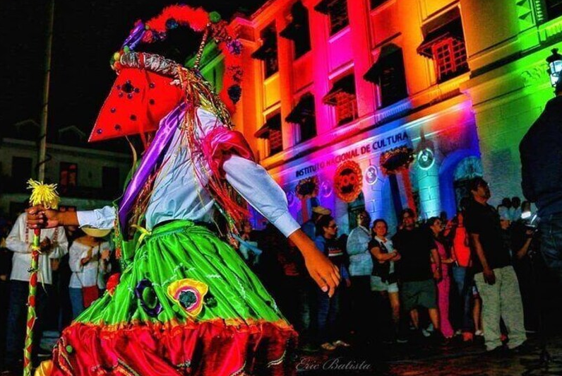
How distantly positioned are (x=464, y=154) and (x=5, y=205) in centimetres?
3198

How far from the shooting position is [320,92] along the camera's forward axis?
19.3m

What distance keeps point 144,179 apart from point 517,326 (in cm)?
514

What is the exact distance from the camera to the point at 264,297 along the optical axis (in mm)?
1912

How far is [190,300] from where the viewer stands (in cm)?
175

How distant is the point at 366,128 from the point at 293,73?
5975 millimetres

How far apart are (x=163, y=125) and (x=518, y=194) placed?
1084 cm

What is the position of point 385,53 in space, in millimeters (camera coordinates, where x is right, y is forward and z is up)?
(3735, 16222, 4795)

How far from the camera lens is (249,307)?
5.89 ft

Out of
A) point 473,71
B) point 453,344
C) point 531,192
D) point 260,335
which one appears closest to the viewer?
point 260,335

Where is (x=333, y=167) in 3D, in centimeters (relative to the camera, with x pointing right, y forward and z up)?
(210, 1815, 80)

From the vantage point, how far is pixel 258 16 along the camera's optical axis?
23.2m

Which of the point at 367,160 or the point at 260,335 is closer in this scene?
the point at 260,335

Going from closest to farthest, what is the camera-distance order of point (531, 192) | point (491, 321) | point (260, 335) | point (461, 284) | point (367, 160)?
point (260, 335) < point (531, 192) < point (491, 321) < point (461, 284) < point (367, 160)

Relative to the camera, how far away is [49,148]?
34085 mm

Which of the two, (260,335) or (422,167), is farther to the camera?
(422,167)

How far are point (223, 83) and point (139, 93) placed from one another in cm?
55

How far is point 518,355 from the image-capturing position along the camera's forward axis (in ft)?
17.2

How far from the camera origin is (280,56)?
2151 cm

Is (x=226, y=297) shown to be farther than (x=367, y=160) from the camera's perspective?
No

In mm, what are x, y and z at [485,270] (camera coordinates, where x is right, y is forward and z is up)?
(2440, 5436, -983)

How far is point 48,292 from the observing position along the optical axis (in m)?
5.90

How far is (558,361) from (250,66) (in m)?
21.5
